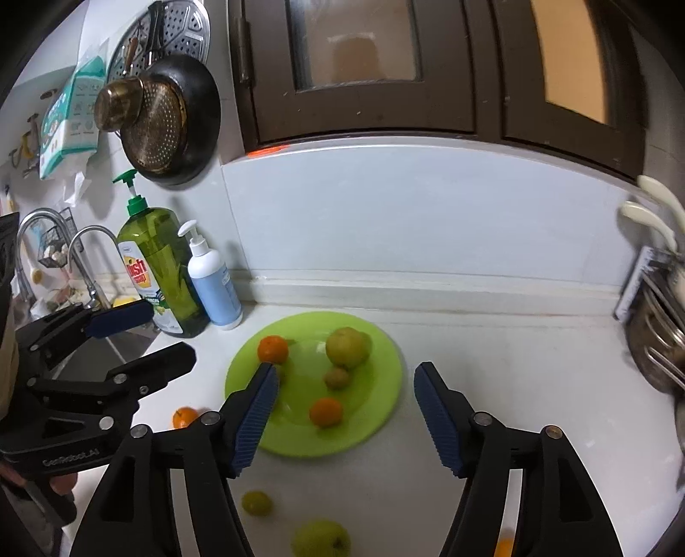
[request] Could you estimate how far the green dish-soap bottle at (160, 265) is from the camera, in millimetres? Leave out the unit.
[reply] 318
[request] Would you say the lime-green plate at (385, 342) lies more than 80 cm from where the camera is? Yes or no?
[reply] No
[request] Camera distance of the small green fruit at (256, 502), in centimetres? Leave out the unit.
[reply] 17.8
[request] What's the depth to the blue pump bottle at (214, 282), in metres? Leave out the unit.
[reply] 0.355
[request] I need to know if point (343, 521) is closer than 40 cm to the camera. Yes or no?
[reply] Yes
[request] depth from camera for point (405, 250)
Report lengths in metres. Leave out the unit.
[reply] 0.368
